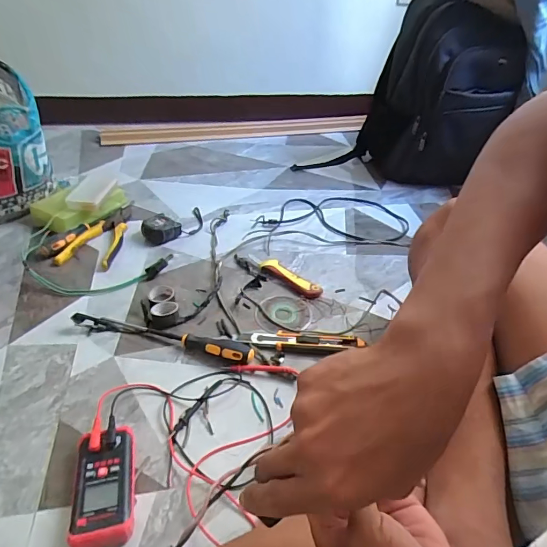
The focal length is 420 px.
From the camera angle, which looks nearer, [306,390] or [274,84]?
[306,390]

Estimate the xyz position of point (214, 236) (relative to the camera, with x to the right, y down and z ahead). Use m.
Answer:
(-0.123, -0.076, 0.866)

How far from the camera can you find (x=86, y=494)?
1.427 feet

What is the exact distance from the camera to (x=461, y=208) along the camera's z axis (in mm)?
274

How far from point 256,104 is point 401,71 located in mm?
511

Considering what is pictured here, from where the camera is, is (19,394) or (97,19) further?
(97,19)

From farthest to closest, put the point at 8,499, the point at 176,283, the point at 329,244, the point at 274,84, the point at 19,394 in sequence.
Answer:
the point at 274,84
the point at 329,244
the point at 176,283
the point at 19,394
the point at 8,499

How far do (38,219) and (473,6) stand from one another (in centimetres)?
98.2

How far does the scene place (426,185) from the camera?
1.118 m

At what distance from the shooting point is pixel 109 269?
2.539 feet

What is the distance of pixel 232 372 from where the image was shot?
0.595 m

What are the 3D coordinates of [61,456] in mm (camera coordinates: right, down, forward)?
(-250, 216, 494)

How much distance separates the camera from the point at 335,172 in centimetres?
117.0

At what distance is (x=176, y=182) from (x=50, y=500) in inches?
30.48

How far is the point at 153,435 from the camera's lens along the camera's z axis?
20.34 inches

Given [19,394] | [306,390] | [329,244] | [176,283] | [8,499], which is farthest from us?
[329,244]

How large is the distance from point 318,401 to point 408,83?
101.0cm

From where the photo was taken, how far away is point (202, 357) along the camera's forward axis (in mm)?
611

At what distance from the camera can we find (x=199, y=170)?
111.9cm

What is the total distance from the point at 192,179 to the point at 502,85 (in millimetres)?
752

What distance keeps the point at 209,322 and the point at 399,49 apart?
84.5 cm

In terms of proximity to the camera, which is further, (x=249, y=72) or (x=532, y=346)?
(x=249, y=72)

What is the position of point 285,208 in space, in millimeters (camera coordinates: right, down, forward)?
(27, -149, 963)
